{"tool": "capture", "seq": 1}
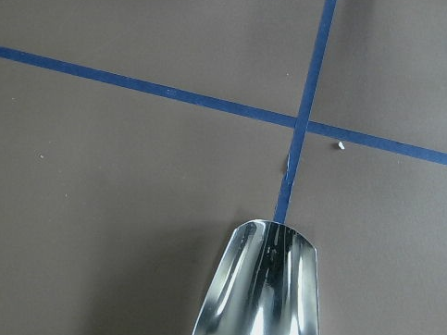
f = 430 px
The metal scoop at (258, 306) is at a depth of 0.34 metres.
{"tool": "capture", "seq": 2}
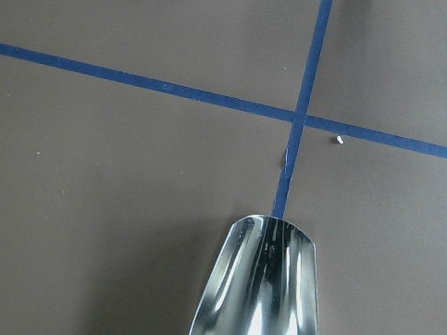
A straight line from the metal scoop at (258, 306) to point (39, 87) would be 0.26 metres long.
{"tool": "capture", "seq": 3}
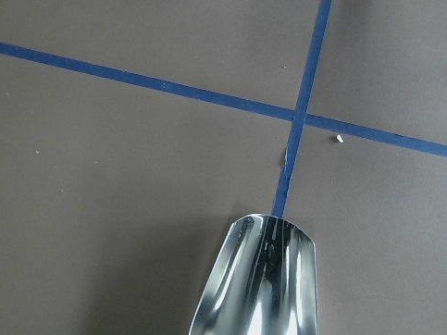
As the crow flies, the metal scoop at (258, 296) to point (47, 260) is 0.18 metres.
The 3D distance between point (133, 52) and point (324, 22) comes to 0.17 metres.
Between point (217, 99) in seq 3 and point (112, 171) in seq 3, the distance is 0.11 metres.
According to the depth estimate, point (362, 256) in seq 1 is 0.37 metres from the camera.
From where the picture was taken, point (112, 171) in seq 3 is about 0.37 metres away.
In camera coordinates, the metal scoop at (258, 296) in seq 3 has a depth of 0.34 metres.
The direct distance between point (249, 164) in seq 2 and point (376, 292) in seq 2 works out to 0.15 metres.
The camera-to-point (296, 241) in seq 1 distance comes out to 0.36 metres.
